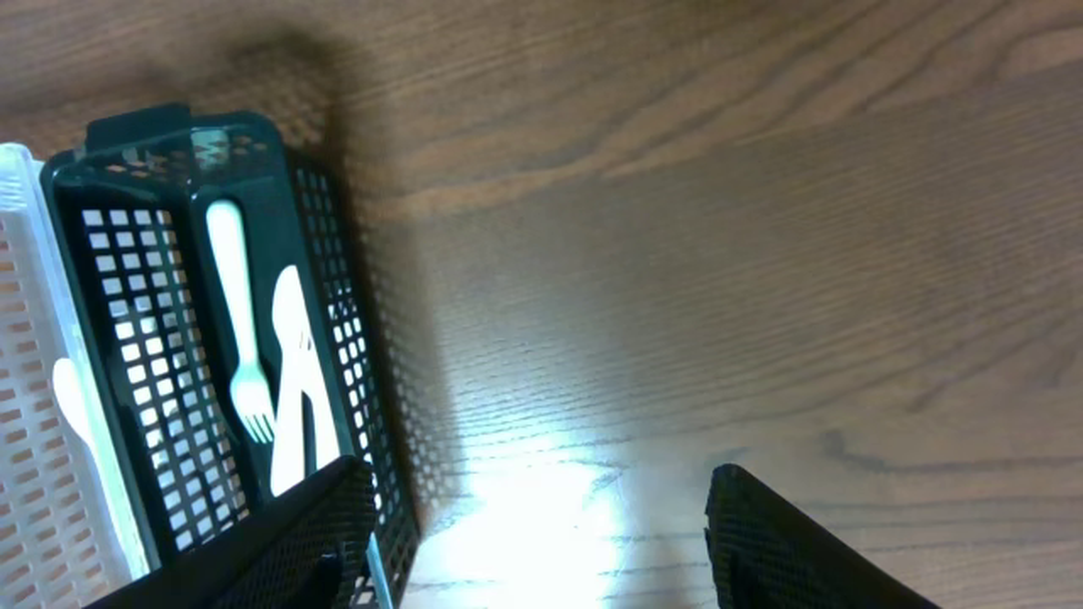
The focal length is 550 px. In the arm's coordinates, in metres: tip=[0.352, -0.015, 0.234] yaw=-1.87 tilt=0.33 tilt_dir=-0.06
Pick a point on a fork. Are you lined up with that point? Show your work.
Fork: pixel (249, 391)
Where the gripper would land: (570, 317)
Offset right in the image ≈ -0.204 m
Offset up in the image ≈ -0.049 m
Image right, in the arm's axes = (cos(yaw), sin(yaw)) = (cos(-1.87), sin(-1.87)) = (-0.295, -0.956)
Image up, in the arm's axes = (-sin(yaw), cos(yaw)) = (0.956, -0.295)
Move = offset right × image right + offset up × image up = -0.204 × (-0.295, -0.956) + (-0.049) × (0.956, -0.295) = (0.013, 0.209) m
Target = tip + move = (0.352, -0.015) + (0.013, 0.209) = (0.365, 0.194) m
Distance to move = √(0.013² + 0.209²) = 0.209 m
Lined up (within 0.02 m)? 0.209 ≥ 0.02, so no
